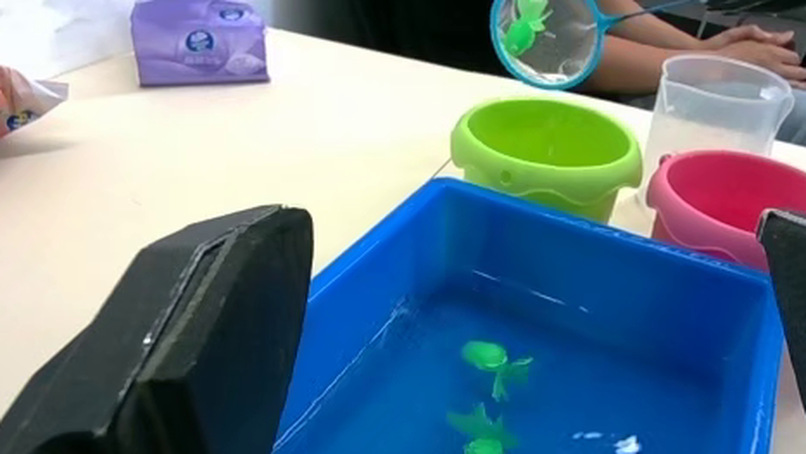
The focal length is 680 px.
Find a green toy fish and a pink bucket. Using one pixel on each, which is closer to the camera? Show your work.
Green toy fish: pixel (487, 356), depth ~ 35.2 cm
Pink bucket: pixel (710, 197), depth ~ 42.8 cm
Depths: 35.2 < 42.8
Closer to the camera: green toy fish
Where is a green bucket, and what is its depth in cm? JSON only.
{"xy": [556, 175], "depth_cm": 37.1}
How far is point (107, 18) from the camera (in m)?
0.707
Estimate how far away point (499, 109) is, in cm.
44.6
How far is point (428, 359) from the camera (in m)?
0.352
